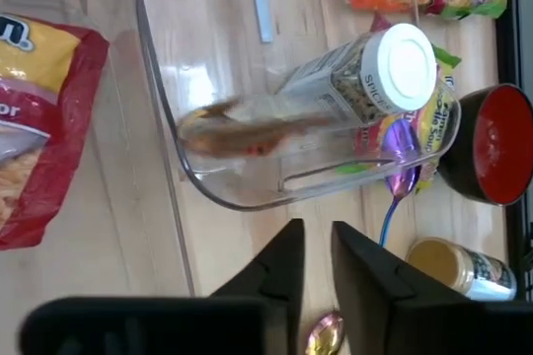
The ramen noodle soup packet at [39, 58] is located 6.0 inches from the end effector's fingertips.
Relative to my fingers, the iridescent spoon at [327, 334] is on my right.
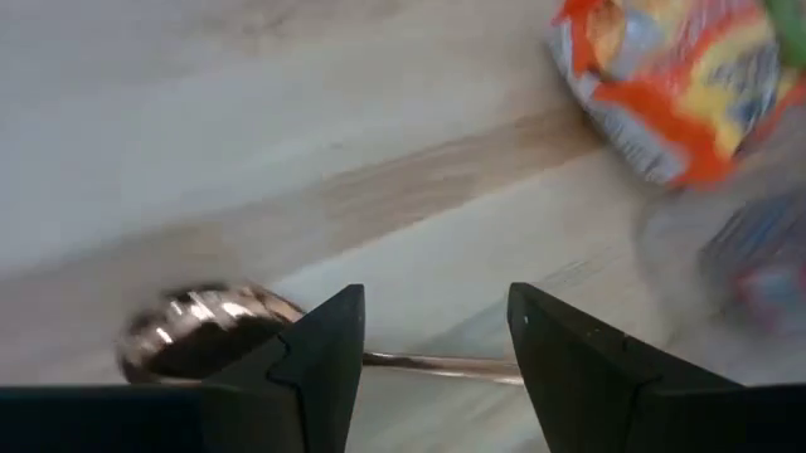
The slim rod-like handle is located 2.9 inches from the end effector's fingertips.
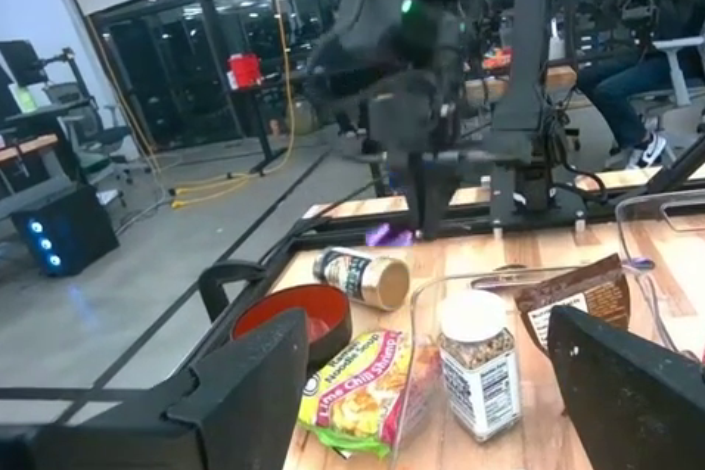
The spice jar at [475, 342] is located 8.7 inches from the end effector's fingertips.
